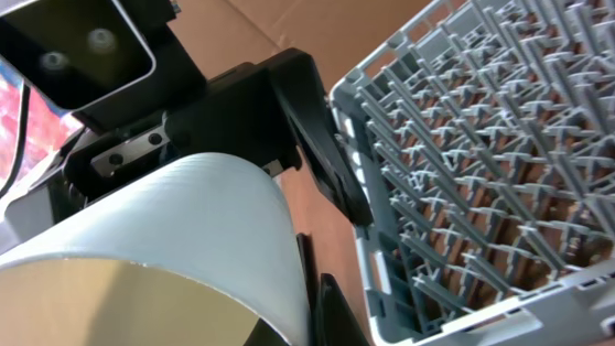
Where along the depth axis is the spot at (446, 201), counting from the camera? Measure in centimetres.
46.4 cm.

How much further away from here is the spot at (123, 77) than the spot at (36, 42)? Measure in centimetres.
2.4 cm.

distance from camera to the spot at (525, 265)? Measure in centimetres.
36.4 cm.

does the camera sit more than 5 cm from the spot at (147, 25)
Yep.

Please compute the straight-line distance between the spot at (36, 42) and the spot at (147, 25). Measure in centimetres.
3.7 cm.

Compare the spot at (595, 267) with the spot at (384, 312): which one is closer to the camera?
The spot at (595, 267).

